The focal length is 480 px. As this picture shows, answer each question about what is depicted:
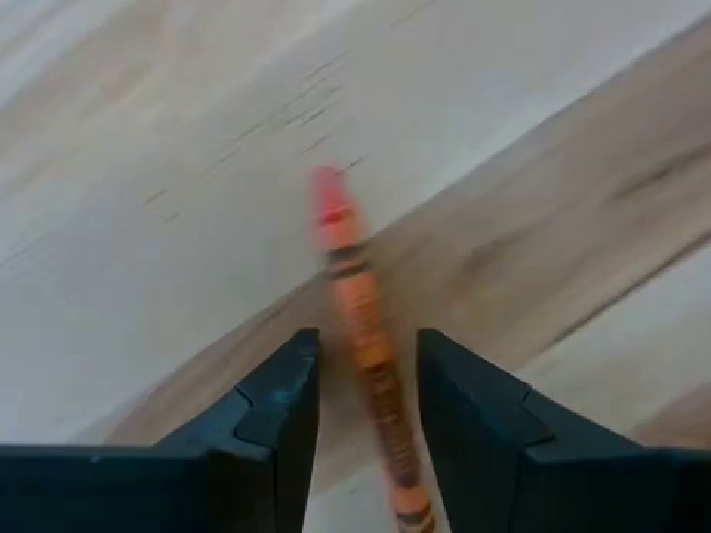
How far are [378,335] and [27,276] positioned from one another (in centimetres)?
8.1

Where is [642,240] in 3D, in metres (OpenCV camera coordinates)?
(0.063, -0.006, 0.109)

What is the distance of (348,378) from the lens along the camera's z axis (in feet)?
0.359

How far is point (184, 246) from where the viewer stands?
10.5cm

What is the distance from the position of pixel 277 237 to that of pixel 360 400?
4.2 centimetres

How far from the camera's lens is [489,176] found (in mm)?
106

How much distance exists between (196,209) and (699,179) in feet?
0.363

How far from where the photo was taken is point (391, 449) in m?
0.111

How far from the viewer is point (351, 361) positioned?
10.9cm

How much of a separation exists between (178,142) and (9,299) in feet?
0.175

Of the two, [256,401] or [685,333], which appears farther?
[685,333]

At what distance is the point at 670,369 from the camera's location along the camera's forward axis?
11.2cm

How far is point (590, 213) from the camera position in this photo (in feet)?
0.354

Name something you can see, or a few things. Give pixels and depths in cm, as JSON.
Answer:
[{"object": "thin orange-red crayon", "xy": [359, 304], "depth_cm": 10.6}]

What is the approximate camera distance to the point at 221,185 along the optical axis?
0.104 meters

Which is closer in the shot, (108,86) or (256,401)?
(256,401)

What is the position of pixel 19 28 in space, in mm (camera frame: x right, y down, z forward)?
(-73, -51, 99)
